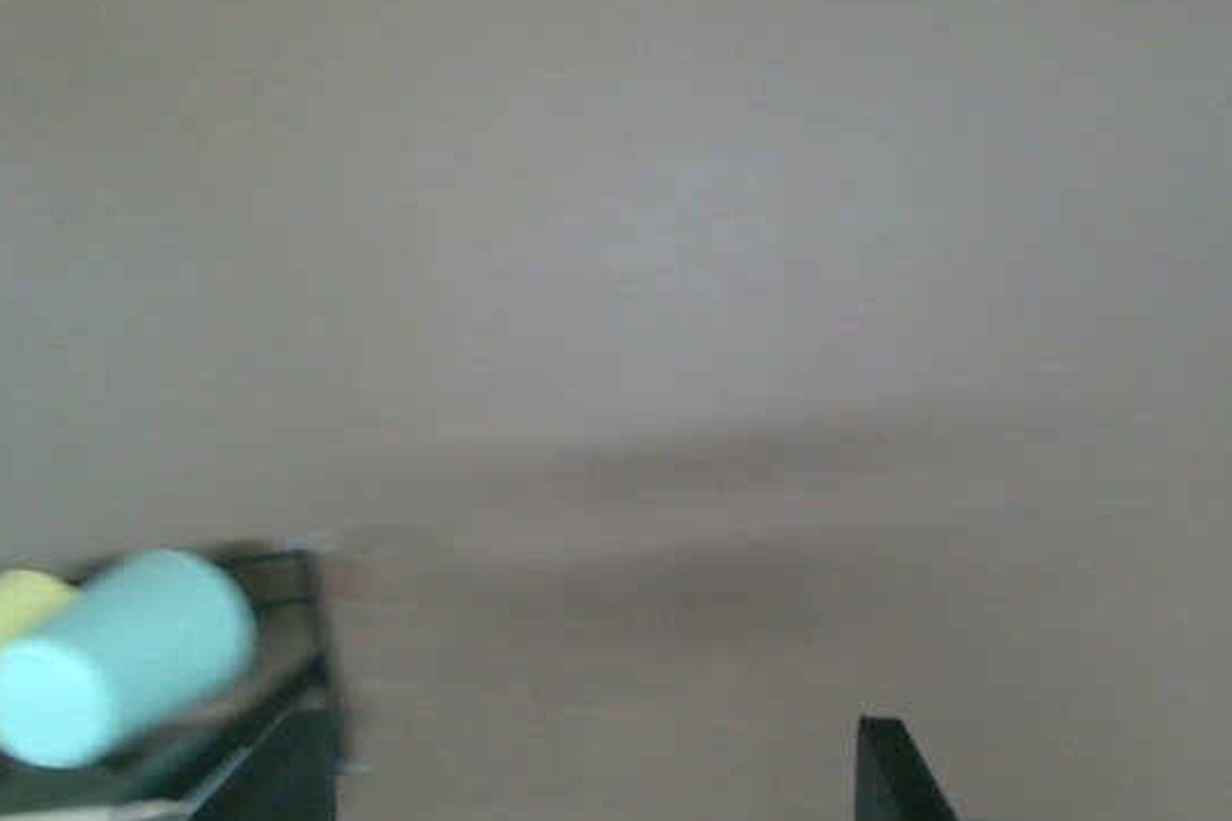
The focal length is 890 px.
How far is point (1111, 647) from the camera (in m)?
0.493
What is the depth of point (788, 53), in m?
0.465
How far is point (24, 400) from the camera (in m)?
0.504
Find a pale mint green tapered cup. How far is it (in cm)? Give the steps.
Position in the image: (154, 636)
Edges: (78, 600), (151, 727)
Span in pixels = √((151 − 78)² + (727 − 600)²) = 146 px
Real span ≈ 6.2 cm
Depth = focal length × real span / span in pixels = 890 × 6.2 / 146 = 37.8 cm
